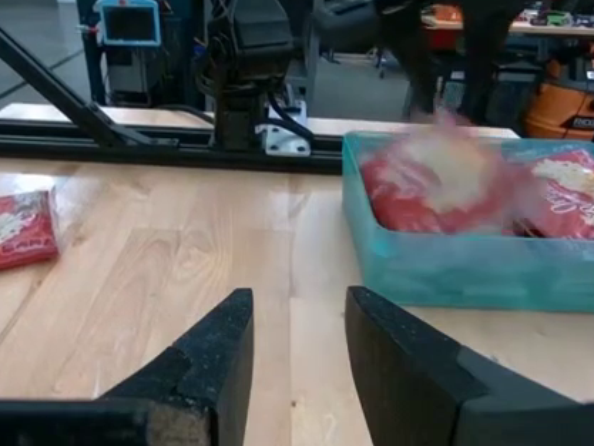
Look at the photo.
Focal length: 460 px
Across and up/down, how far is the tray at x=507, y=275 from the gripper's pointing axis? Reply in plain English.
To center the tray at x=507, y=275 on the tool axis, the gripper moves 16.4 centimetres to the right and 8.6 centimetres down.

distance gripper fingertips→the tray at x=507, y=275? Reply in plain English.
The straight-line distance between the gripper tips and the tray at x=507, y=275 is 26.4 centimetres.

